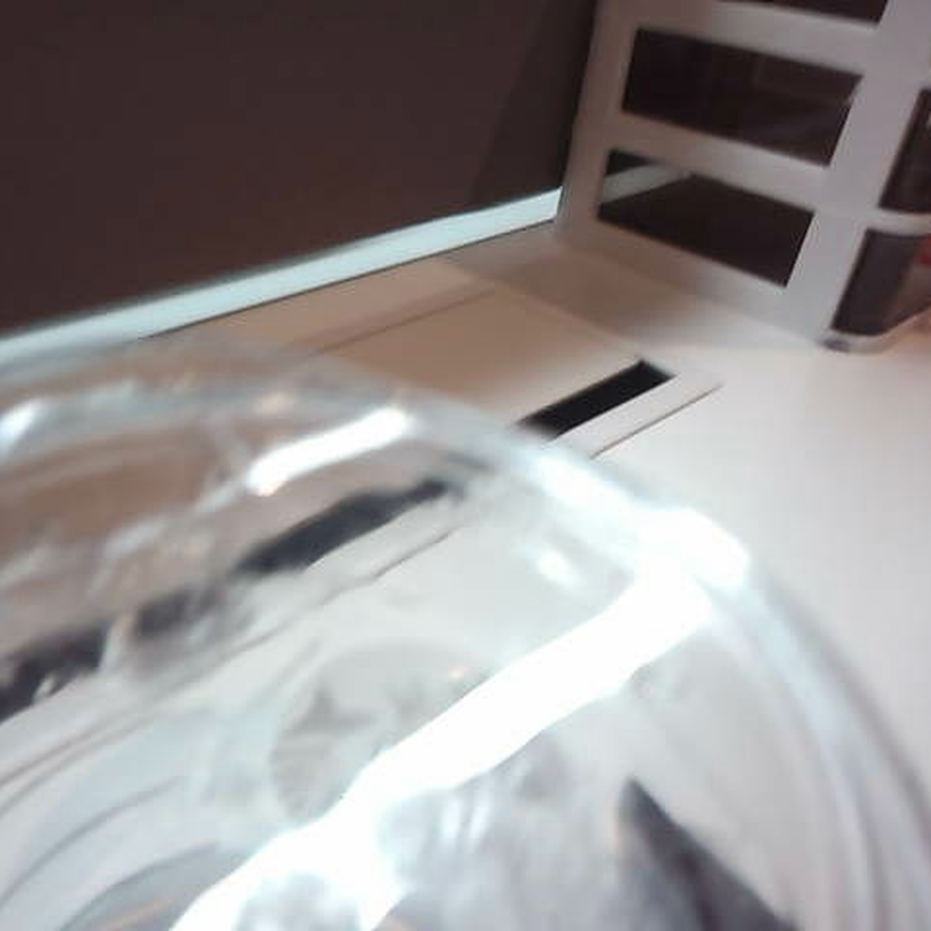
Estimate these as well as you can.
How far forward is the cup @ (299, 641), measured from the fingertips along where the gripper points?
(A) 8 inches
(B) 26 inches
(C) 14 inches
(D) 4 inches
(D) 4 inches
